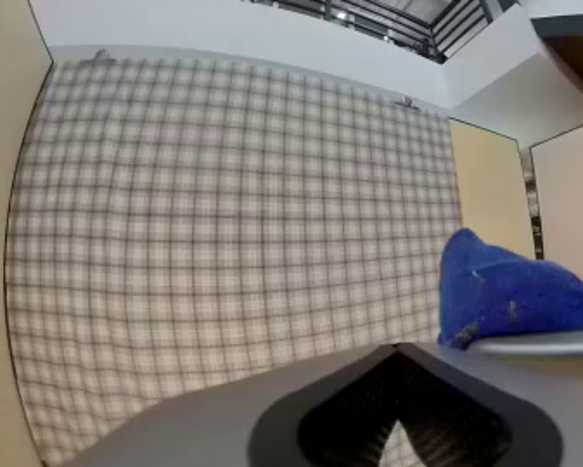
At what distance from the camera does the surface at [447, 25] appear?
The z-distance from the camera to the surface at [447, 25] is 78.6 inches.
how far between the surface at [561, 23] and the blue cloth at [516, 294]
The segment joining the surface at [561, 23] and the blue cloth at [516, 294] has a length of 99.7 inches.
Say the depth of the blue cloth at [516, 294].
Judging by eye, the blue cloth at [516, 294] is 3.3 inches from the camera.
Does the gap between the lens and the surface at [469, 130] exceed 20 inches? Answer yes or no.
yes
